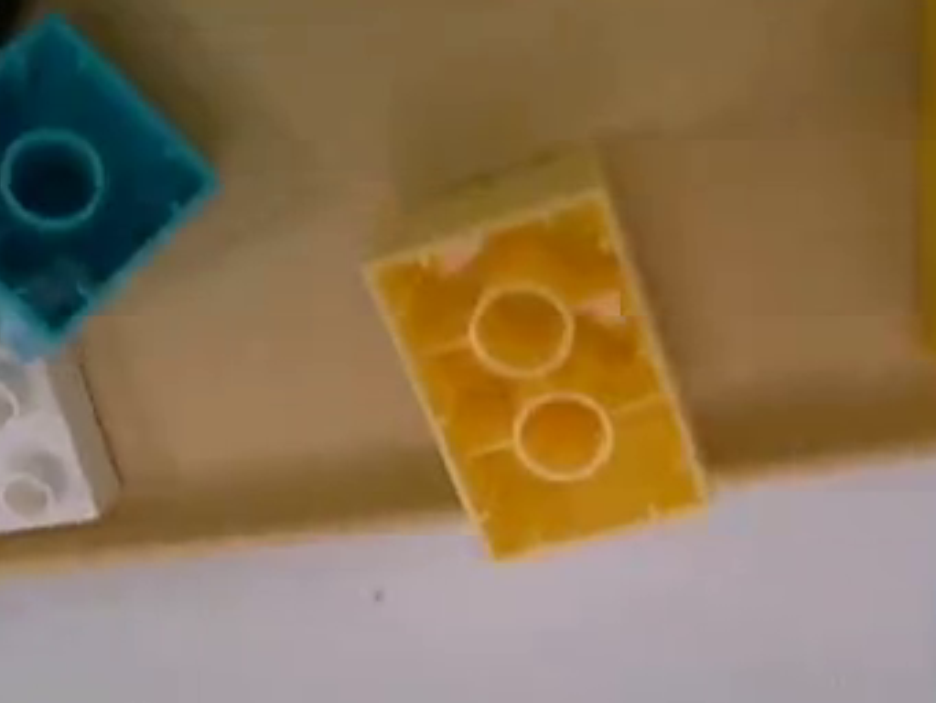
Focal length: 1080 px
Prompt: From where this photo was taken, how far away is the small rectangular yellow plastic block near (539, 372)? Answer in inches.
Response: 5.5 inches

Prompt: How wide should I open the fingers to get around the small rectangular yellow plastic block near (539, 372)? Answer in inches.
Response: 1.2 inches

Prompt: Length of the small rectangular yellow plastic block near (539, 372) (longest side)? Answer in inches.
Response: 1.9 inches

